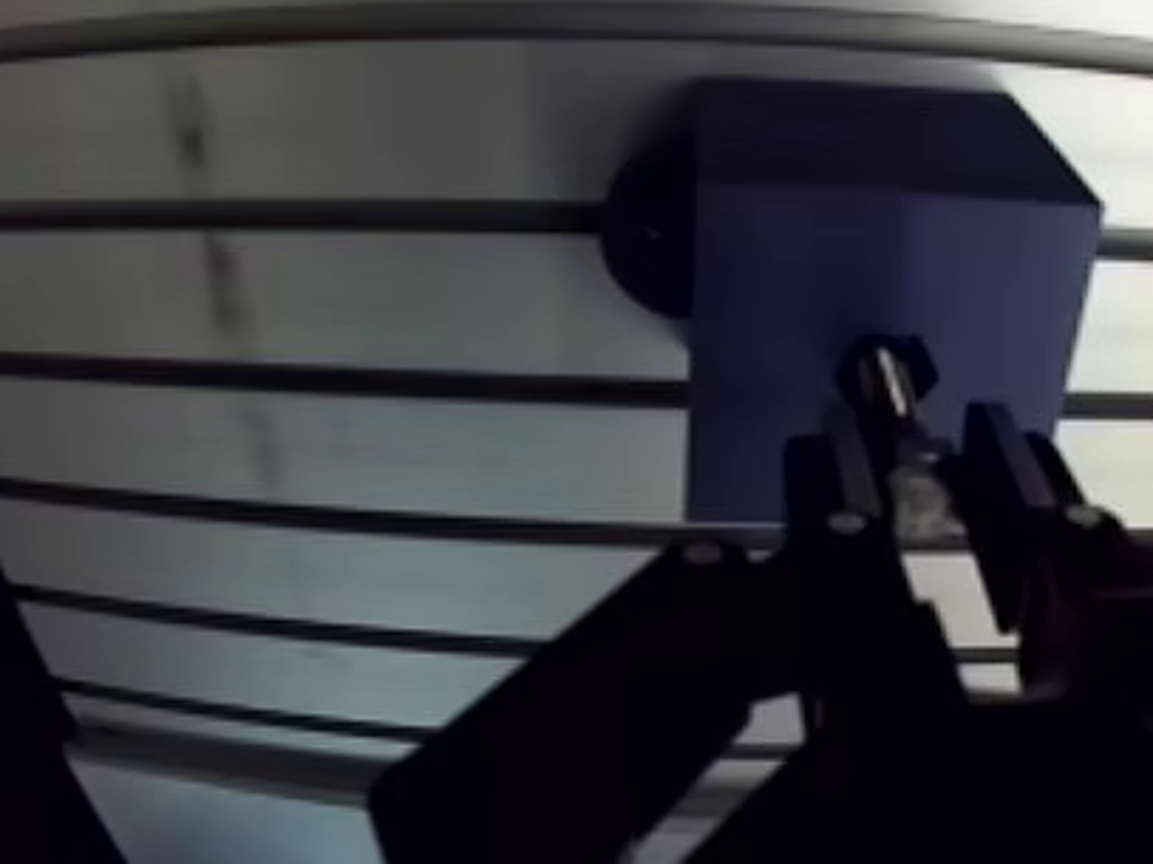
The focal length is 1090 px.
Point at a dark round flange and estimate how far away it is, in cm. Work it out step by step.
Pixel: (647, 228)
Edges: (647, 145), (647, 307)
Span in the image = 307 - 145 = 162 px
True span: about 3.8 cm
Depth = focal length * true span / span in the image = 1090 * 3.8 / 162 = 25.6 cm
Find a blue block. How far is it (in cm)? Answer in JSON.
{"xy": [879, 267], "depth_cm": 19.4}
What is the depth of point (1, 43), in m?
0.241
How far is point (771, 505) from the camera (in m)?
0.218
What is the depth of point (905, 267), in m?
0.194
